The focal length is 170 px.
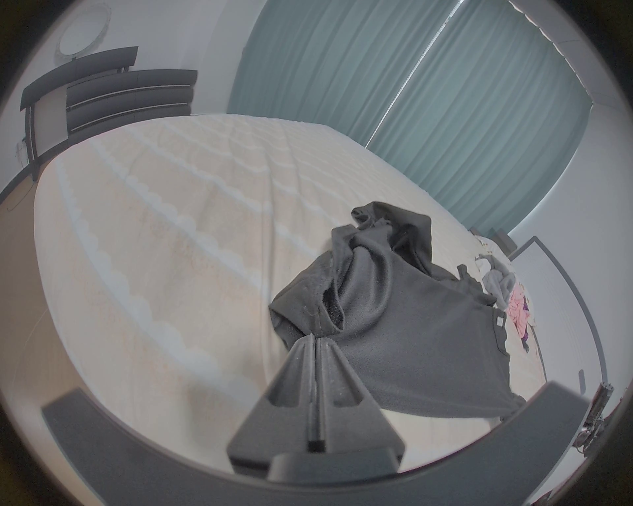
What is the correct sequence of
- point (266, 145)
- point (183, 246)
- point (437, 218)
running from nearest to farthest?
point (183, 246)
point (266, 145)
point (437, 218)

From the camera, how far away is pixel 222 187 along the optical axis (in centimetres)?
18.2

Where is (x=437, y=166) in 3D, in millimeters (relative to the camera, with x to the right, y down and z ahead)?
(1036, -737, 1176)

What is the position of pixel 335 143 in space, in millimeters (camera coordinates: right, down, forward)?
(85, -471, 658)

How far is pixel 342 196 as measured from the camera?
0.303m

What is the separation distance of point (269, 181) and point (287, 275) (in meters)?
0.150

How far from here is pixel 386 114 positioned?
1.093 metres

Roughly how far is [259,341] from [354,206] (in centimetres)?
26.5

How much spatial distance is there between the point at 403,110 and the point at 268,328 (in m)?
1.670

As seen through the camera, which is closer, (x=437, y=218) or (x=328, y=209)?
(x=328, y=209)

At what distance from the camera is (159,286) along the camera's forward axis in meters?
0.092

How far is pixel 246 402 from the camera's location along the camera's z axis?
77 millimetres

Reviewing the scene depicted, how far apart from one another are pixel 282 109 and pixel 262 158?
1645 mm

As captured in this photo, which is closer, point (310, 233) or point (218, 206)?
point (218, 206)

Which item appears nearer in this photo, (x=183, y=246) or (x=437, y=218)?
(x=183, y=246)

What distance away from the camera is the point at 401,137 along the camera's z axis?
3.808 feet

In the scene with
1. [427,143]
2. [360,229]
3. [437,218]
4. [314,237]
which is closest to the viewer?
[314,237]

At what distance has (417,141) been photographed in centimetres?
112.7

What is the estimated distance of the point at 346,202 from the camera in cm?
29.6

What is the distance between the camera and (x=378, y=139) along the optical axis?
1.240 m

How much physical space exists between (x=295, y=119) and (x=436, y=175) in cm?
138.9

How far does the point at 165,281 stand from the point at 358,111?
1.674m

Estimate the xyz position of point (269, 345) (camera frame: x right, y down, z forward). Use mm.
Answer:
(-31, 62, 105)
